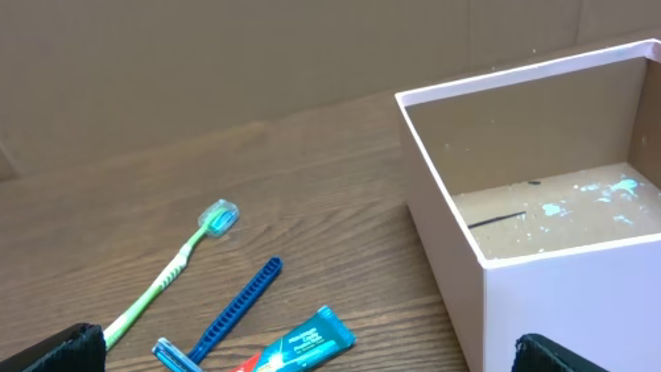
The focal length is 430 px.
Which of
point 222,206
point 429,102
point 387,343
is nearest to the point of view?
point 387,343

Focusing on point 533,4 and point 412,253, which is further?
point 533,4

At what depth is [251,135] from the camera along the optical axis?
1.855 feet

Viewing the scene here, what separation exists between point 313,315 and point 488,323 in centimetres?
12.2

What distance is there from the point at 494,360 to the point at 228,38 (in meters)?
0.471

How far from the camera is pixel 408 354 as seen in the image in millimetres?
256

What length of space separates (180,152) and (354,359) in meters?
0.403

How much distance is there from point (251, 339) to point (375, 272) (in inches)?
3.96

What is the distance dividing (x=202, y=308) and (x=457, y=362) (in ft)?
0.609

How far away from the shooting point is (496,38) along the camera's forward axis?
1.911ft

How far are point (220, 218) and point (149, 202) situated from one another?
12.5 centimetres

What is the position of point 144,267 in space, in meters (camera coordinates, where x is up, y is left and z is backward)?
(-0.073, 0.168, -0.375)

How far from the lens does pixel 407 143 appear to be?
303 mm

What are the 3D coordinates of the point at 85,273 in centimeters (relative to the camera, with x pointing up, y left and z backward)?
(-8.2, 23.0, -38.5)

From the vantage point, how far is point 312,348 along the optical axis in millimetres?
257

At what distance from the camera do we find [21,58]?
51.1cm

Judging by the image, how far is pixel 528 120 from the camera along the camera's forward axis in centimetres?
33.9

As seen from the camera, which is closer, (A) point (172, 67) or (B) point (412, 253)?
(B) point (412, 253)

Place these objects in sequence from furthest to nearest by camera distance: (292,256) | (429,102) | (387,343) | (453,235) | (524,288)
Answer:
(292,256)
(429,102)
(387,343)
(453,235)
(524,288)

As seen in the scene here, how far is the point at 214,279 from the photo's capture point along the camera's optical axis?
345mm

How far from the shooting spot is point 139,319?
1.055ft

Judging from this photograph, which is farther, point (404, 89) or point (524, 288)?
point (404, 89)

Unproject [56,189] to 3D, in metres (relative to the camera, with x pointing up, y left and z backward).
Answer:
(-0.004, 0.366, -0.548)
